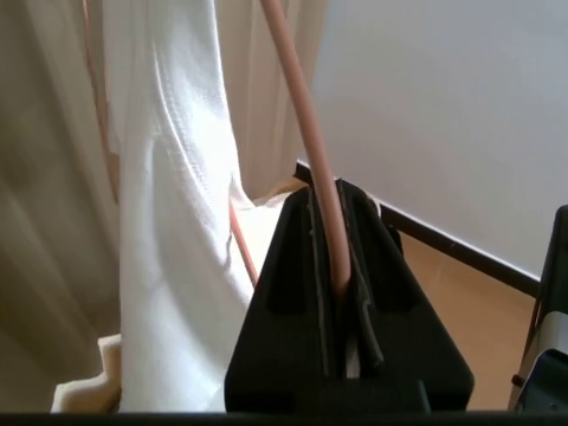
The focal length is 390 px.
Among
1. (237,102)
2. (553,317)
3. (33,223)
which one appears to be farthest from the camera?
(237,102)

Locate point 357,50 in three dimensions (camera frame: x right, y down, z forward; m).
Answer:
(0.268, -0.588, 1.370)

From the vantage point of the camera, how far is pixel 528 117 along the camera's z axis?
3.892 ft

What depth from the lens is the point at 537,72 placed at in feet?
3.63

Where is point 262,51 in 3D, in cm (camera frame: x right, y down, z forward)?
(-5.7, -43.1, 102.2)

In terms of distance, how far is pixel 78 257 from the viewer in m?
0.87

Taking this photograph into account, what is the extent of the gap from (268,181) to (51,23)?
897 mm

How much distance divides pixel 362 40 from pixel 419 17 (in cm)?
20.4

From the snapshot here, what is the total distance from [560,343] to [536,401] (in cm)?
6.3

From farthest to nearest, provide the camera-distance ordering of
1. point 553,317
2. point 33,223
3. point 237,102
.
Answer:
point 237,102 → point 33,223 → point 553,317

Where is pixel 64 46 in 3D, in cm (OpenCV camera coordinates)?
(-35.3, -26.8, 62.1)

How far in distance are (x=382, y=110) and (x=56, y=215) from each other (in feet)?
3.85

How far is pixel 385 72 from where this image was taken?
1.39m

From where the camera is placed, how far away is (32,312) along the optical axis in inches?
32.93

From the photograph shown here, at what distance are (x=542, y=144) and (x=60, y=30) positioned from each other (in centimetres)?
133.6

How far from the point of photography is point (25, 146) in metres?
0.65

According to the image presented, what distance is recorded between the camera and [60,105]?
2.184ft

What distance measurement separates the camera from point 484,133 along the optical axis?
130.1 cm

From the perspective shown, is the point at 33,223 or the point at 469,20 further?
the point at 469,20

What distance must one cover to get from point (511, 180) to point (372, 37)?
2.334 feet

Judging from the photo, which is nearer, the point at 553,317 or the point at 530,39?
the point at 553,317

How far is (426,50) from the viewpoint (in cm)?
126.4

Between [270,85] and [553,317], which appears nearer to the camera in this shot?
[553,317]
